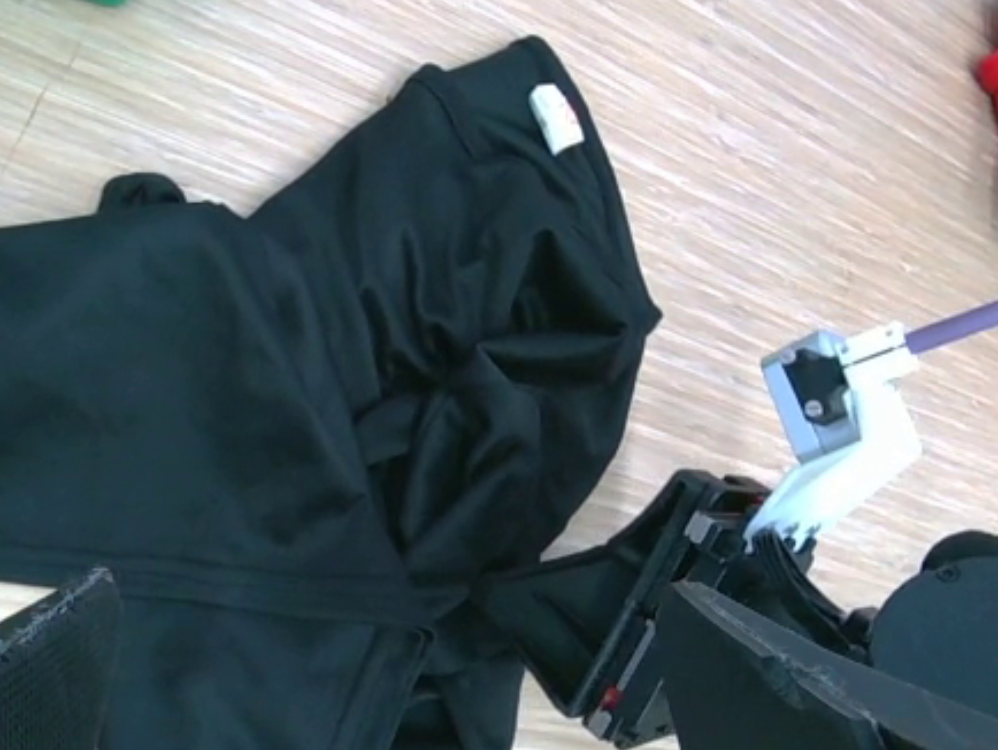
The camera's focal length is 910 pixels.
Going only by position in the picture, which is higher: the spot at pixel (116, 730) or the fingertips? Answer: The fingertips.
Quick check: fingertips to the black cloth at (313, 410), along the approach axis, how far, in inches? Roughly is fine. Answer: 6 in.
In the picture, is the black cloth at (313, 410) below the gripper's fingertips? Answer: No.
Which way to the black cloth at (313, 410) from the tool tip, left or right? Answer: Left.
